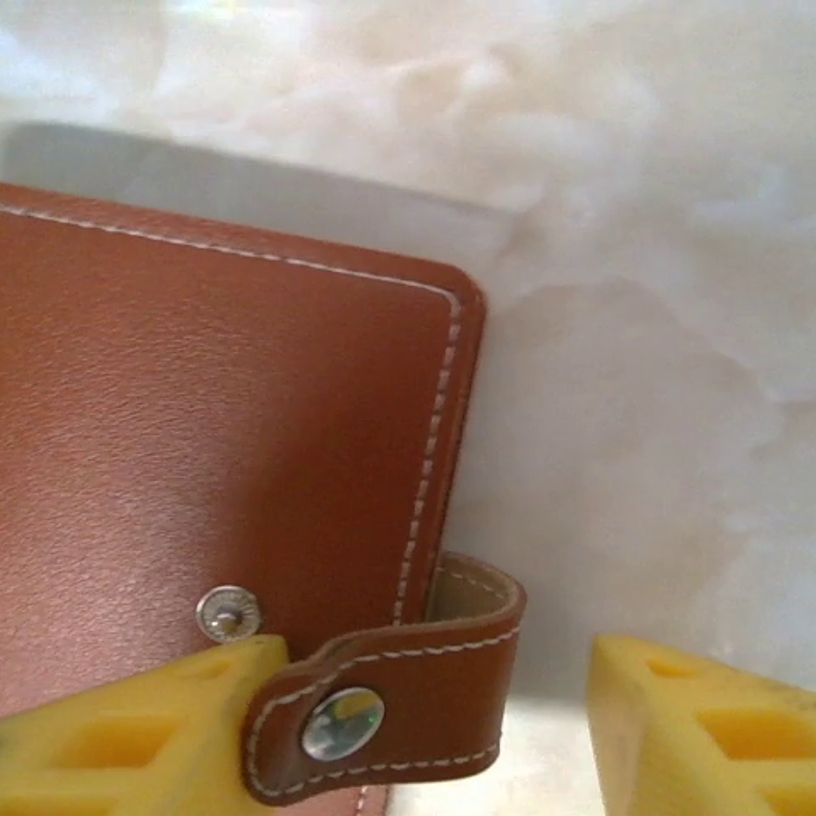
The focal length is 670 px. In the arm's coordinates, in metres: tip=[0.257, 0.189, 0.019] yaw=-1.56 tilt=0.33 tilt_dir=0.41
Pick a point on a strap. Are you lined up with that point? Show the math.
Strap: at (441, 670)
Spot straight below the gripper: (440, 667)
Gap right in the picture ~ 0.001 m
Gap up in the picture ~ 0.007 m
Picture right, in the arm's axes = (cos(yaw), sin(yaw)) = (cos(-1.56), sin(-1.56)) = (0.011, -1.000)
Picture up, in the arm's axes = (-sin(yaw), cos(yaw)) = (1.000, 0.011)
Move = gap right * picture right + gap up * picture up = 0.001 * (0.011, -1.000) + 0.007 * (1.000, 0.011) = (0.007, -0.001) m
Goal = tip + move = (0.257, 0.189) + (0.007, -0.001) = (0.264, 0.188) m
Length of the move = sqrt(0.007**2 + (-0.001)**2) = 0.007 m
Lined up (within 0.02 m)? 0.007 < 0.02, so yes
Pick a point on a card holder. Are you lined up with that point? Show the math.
Card holder: at (175, 407)
Spot straight below the gripper: (440, 667)
Gap right in the picture ~ -0.035 m
Gap up in the picture ~ 0.036 m
Picture right, in the arm's axes = (cos(yaw), sin(yaw)) = (cos(-1.56), sin(-1.56)) = (0.011, -1.000)
Picture up, in the arm's axes = (-sin(yaw), cos(yaw)) = (1.000, 0.011)
Move = gap right * picture right + gap up * picture up = -0.035 * (0.011, -1.000) + 0.036 * (1.000, 0.011) = (0.036, 0.035) m
Goal = tip + move = (0.257, 0.189) + (0.036, 0.035) = (0.293, 0.224) m
Length of the move = sqrt(0.036**2 + 0.035**2) = 0.050 m
Lined up (within 0.02 m)? 0.050 >= 0.02, so no
